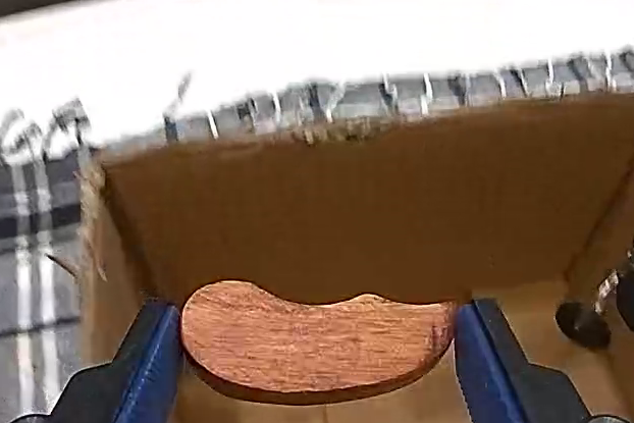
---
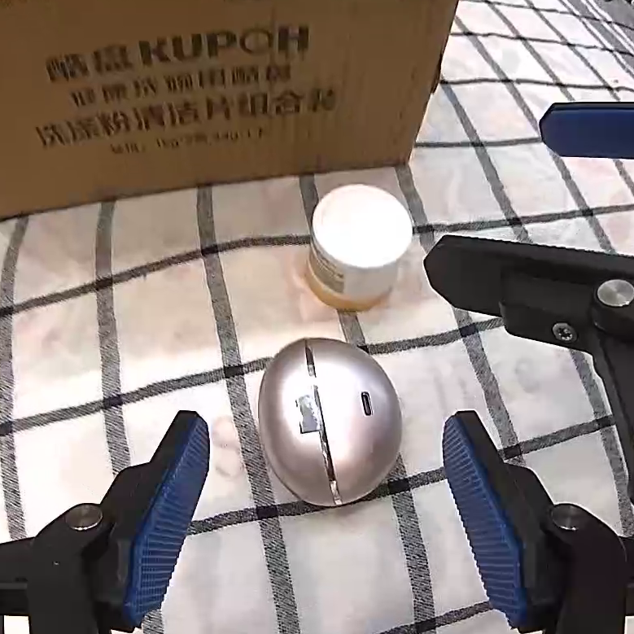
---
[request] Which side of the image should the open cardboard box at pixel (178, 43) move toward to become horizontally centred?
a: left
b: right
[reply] b
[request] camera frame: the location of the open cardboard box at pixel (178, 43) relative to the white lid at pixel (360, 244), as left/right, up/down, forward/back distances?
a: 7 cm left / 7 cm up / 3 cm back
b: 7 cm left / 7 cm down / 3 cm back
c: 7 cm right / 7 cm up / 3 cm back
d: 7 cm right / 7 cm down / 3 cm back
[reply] a
